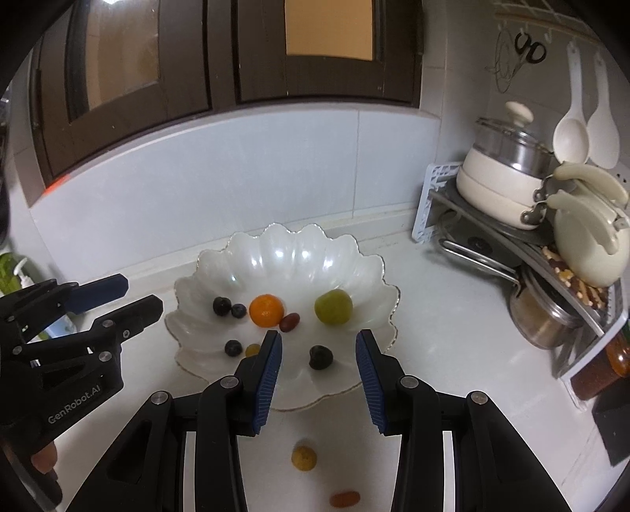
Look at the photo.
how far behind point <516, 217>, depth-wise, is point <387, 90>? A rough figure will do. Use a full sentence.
Point <387, 90> is farther from the camera than point <516, 217> by 10 centimetres.
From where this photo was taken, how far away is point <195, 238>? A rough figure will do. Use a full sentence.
In this image, the depth of point <195, 238> is roughly 35 centimetres.
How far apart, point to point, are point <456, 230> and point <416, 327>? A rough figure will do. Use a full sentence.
As the crow flies, point <456, 230> to point <416, 327> is 25 centimetres.
